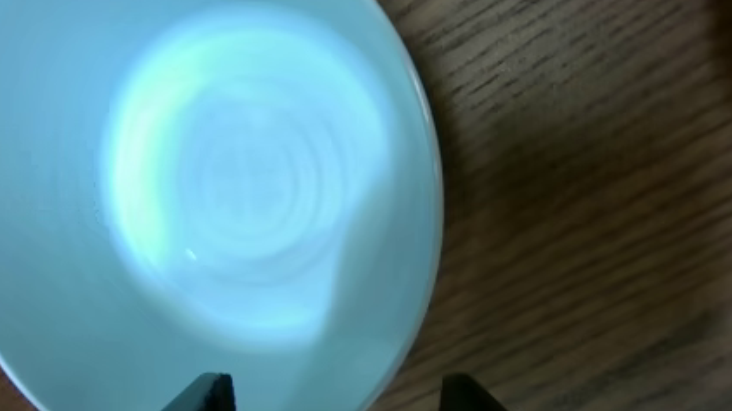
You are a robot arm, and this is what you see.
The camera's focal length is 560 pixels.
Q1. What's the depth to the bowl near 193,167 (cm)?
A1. 16.0 cm

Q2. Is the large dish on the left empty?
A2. Yes, it's empty.

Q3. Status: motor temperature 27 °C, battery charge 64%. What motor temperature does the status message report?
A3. The motor temperature is reported as 27 °C.

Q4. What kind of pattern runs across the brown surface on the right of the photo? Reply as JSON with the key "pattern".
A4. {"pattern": "wood grain"}

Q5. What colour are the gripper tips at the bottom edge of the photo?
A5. Black

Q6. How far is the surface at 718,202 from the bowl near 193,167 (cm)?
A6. 13.3 cm

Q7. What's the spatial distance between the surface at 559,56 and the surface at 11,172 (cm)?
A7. 14.0 cm

